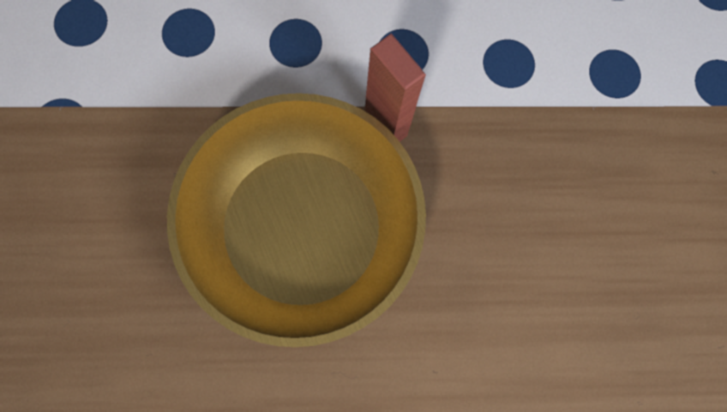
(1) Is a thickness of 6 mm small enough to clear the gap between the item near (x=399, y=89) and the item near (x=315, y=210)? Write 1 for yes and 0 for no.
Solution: 0
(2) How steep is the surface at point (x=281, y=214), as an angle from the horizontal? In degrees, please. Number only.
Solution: 0
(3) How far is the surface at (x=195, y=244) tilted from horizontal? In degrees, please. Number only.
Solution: 61
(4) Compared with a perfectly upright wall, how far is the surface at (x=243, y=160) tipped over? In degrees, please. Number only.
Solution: 41
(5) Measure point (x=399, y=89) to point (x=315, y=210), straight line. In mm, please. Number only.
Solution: 84
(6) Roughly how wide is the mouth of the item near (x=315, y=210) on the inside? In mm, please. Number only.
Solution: 106
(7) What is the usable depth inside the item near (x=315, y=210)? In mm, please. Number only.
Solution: 30
